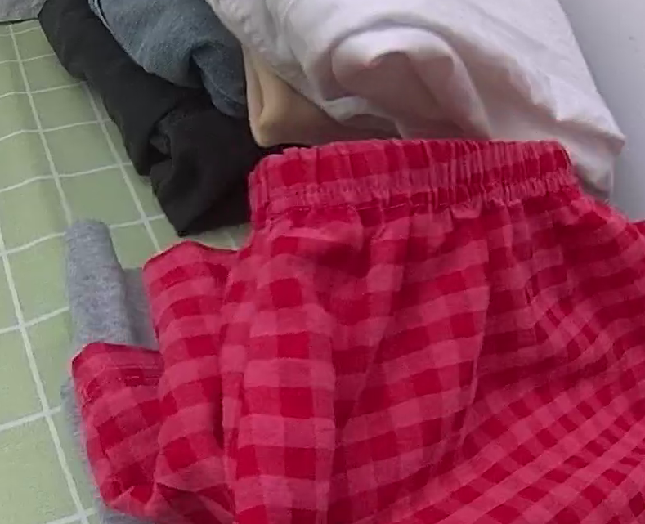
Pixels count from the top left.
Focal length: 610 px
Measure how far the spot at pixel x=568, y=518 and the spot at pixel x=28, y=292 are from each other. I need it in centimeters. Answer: 24.7 centimeters
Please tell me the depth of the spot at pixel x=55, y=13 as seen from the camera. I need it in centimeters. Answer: 36.7 centimeters
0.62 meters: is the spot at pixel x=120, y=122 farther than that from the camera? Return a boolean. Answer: false
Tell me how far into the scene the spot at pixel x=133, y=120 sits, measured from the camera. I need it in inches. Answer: 12.4 inches
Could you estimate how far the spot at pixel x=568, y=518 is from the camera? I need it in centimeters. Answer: 17.4 centimeters
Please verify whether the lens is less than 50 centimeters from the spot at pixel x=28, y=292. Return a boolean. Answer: true
